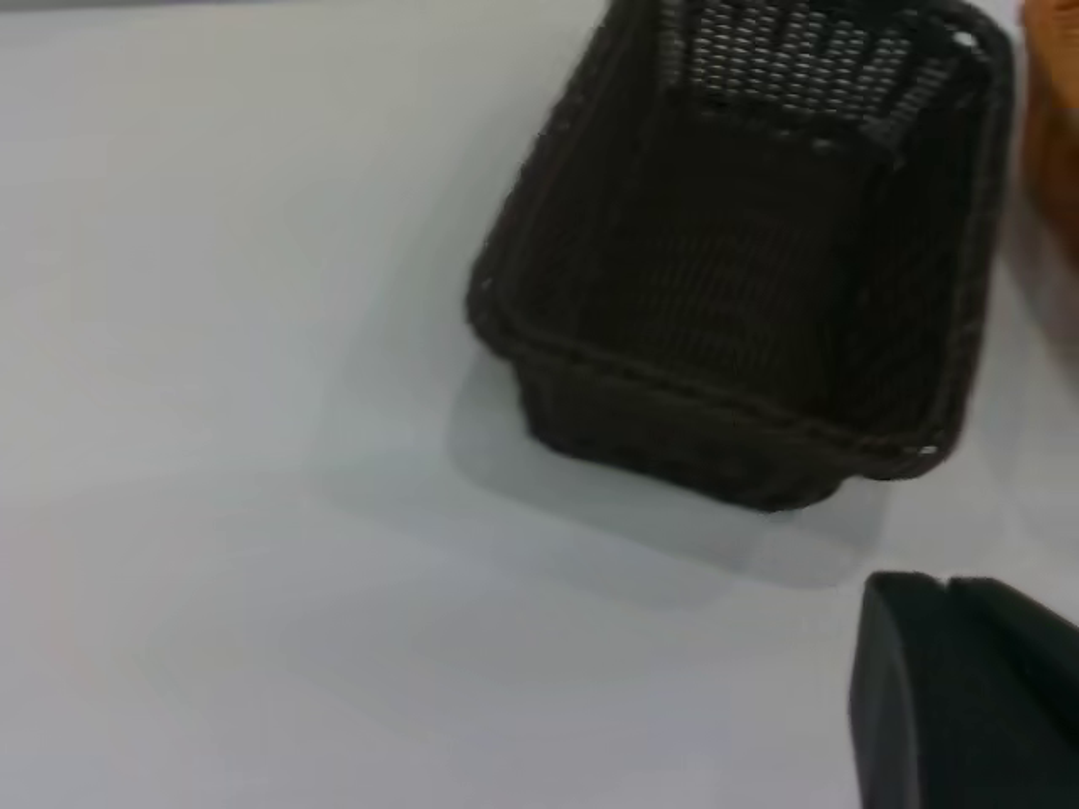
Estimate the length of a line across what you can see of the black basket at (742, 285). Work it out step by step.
Actual span: about 20.8 cm
Edge pixels: (502, 205), (988, 273)
Apparent span = sqrt((988 - 502)^2 + (273 - 205)^2) = 491 px
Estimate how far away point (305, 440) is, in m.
0.490
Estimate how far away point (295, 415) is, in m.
0.497
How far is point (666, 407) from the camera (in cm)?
40.0
